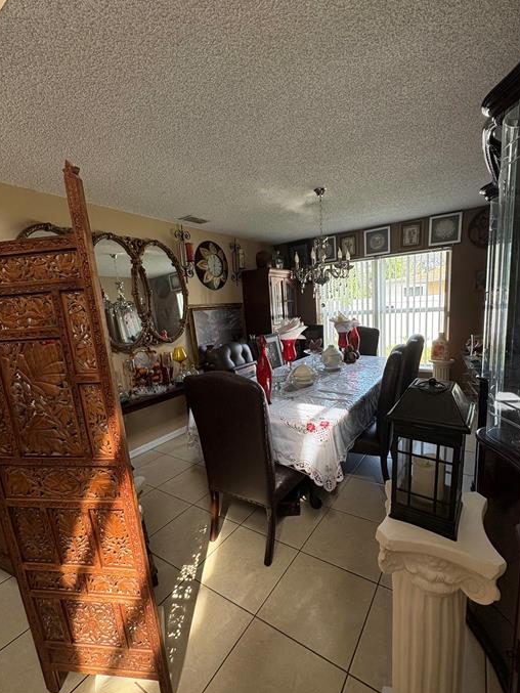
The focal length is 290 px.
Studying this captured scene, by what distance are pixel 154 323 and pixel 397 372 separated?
2479 millimetres

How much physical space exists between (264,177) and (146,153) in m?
0.86

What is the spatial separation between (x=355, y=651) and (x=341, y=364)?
76.9 inches

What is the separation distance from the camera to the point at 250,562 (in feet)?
5.17

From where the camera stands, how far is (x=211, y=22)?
1.07 m

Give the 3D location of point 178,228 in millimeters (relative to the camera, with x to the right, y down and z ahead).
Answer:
(-928, -1347, 3513)

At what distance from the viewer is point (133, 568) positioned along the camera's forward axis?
38.1 inches

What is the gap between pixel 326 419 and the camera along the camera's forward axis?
159 cm

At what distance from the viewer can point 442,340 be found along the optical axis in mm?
3852

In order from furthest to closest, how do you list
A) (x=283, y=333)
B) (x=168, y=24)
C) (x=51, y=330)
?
1. (x=283, y=333)
2. (x=168, y=24)
3. (x=51, y=330)

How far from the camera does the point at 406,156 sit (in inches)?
82.4

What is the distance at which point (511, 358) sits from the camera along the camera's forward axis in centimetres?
121

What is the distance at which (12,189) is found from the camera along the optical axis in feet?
7.62

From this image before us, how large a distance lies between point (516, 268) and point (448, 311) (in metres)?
3.08

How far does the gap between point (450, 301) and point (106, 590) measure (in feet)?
14.5

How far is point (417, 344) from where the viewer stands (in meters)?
2.29

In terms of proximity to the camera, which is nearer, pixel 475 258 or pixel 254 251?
pixel 475 258

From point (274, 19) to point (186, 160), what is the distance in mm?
1102

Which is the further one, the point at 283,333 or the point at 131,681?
the point at 283,333

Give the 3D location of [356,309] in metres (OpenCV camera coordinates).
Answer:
(1.55, -0.56, 4.60)

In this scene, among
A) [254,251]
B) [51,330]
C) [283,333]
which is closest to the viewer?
[51,330]

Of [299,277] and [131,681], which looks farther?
[299,277]

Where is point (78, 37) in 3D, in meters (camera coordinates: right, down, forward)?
(-0.63, -1.08, 1.11)
